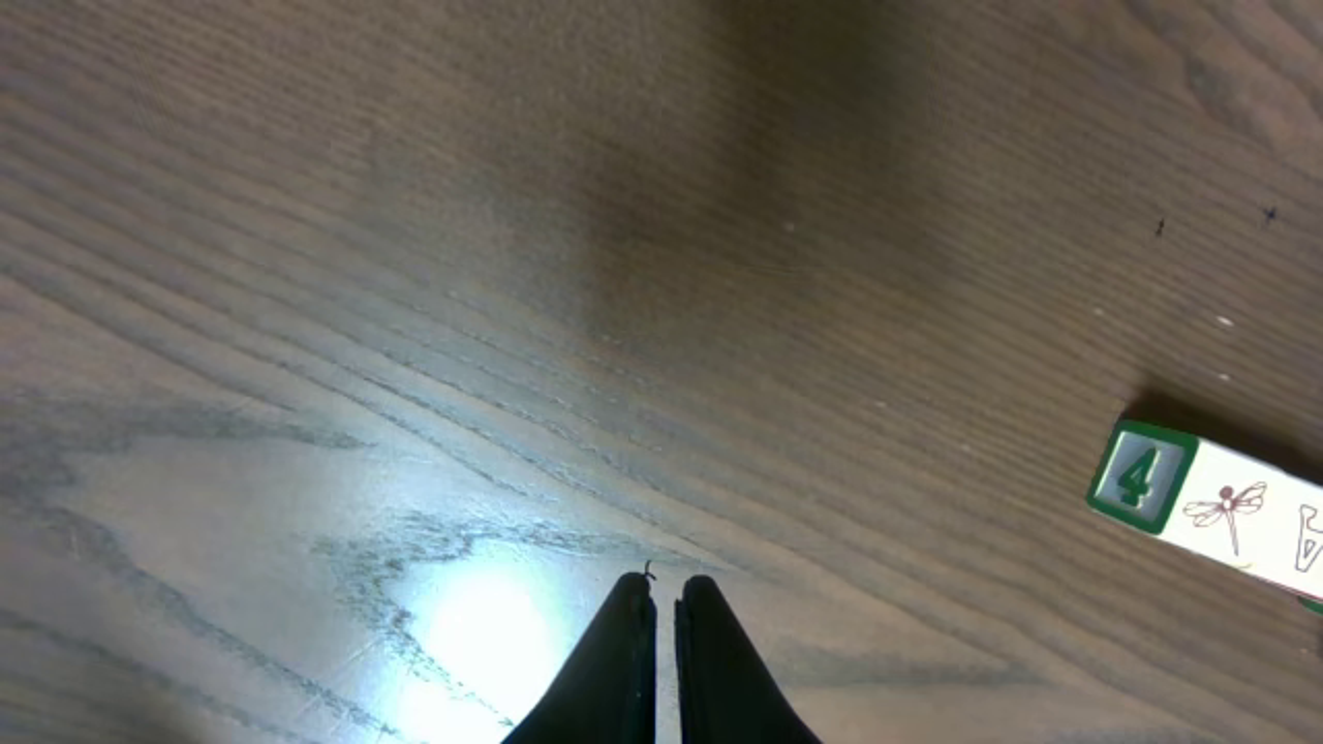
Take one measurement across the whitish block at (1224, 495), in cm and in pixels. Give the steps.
Real size: about 2.9 cm
Opposite edges: (1201, 555), (1240, 455)
Size in the image = sqrt((1240 - 1201)^2 + (555 - 455)^2) = 107 px
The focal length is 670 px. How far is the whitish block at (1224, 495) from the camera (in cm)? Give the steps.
Depth = focal length * real size / size in the image = 670 * 2.9 / 107 = 18.2 cm
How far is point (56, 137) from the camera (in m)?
0.16
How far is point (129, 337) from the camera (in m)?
0.17
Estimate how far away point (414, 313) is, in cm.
17.7
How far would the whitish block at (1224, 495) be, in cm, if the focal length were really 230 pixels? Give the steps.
Depth = focal length * real size / size in the image = 230 * 2.9 / 107 = 6.2 cm
